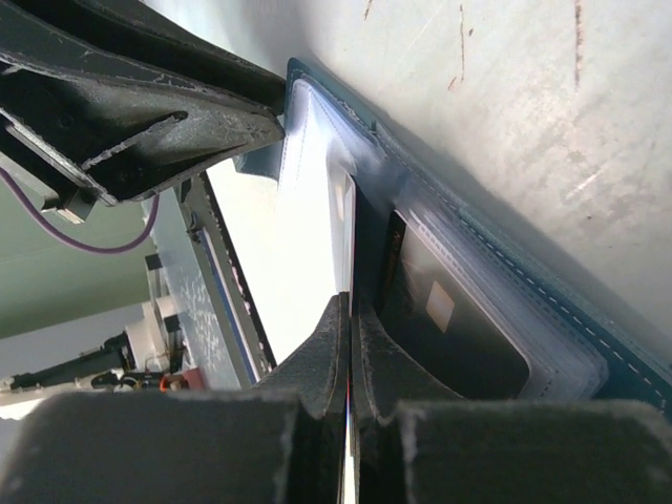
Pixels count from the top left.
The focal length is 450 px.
What's the depth to the spot at <19, 276> in centimetres? 159.8
What's the depth to the spot at <9, 333> in centimetres? 188.1
What's the depth to the spot at <637, 244> in centimetres? 7.6
What's the depth to the spot at <202, 454> in centimetres? 3.1
What's the depth to the spot at <646, 130> in centimetres? 7.1
